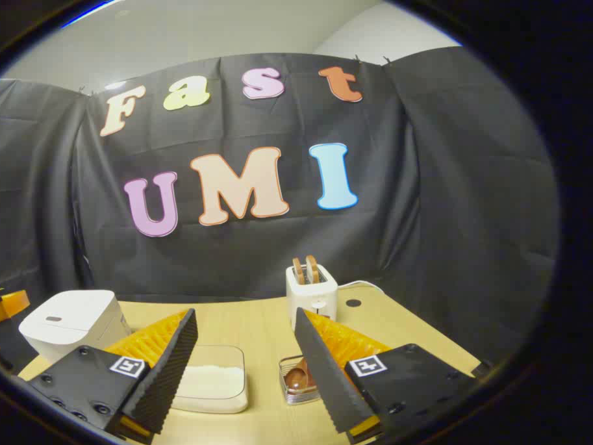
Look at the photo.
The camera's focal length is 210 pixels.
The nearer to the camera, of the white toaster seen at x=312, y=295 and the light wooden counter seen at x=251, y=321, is the white toaster.
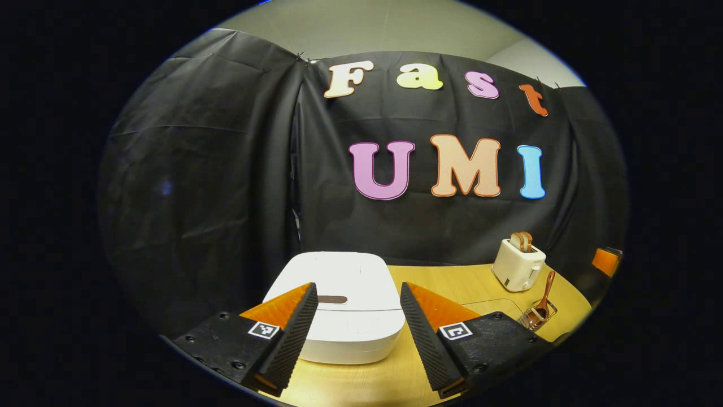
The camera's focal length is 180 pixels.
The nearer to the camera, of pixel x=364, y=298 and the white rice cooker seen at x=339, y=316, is the white rice cooker seen at x=339, y=316.
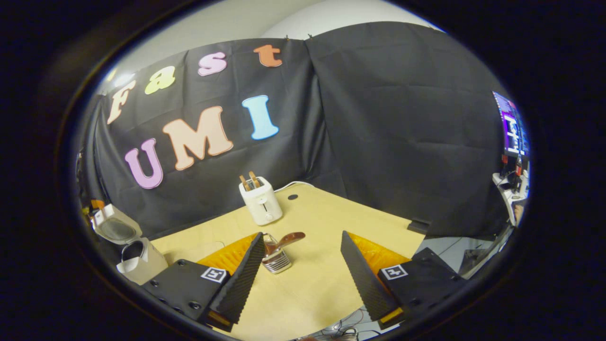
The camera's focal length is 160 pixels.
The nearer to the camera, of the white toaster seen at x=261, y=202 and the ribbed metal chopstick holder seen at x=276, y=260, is the ribbed metal chopstick holder.
